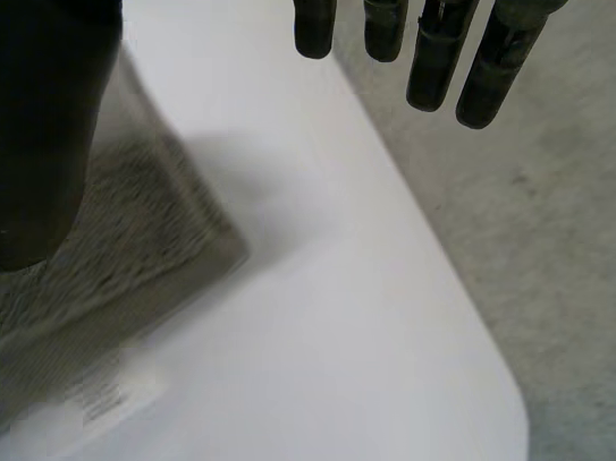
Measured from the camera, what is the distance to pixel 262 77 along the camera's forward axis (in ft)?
1.22

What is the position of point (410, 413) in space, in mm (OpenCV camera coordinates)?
(70, 127, 312)

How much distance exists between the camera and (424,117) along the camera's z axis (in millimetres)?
491

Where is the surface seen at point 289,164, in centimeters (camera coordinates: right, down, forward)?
(-1.4, -5.1, 34.5)

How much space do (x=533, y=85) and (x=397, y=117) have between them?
138mm

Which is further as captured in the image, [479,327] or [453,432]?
[479,327]

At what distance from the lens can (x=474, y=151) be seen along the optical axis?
1.563 ft

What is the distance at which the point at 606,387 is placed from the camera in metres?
0.48

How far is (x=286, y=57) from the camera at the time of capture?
1.380 ft

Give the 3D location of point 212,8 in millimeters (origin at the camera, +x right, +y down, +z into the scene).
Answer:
(-77, -181, 355)

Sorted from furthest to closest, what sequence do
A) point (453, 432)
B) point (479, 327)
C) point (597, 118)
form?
1. point (479, 327)
2. point (597, 118)
3. point (453, 432)

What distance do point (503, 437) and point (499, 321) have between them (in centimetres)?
13.1

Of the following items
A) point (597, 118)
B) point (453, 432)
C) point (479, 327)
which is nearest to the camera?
point (453, 432)

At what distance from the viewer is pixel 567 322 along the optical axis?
18.95 inches

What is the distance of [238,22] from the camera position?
14.90 inches

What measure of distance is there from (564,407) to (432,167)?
30.6 centimetres

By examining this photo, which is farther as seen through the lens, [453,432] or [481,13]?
[481,13]

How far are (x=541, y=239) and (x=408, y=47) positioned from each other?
0.25m

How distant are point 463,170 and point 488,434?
0.26 meters

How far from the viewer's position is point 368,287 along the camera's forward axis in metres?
0.34

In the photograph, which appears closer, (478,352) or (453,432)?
(453,432)

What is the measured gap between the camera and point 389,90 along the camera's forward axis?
500 millimetres

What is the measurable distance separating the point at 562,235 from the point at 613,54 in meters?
0.17
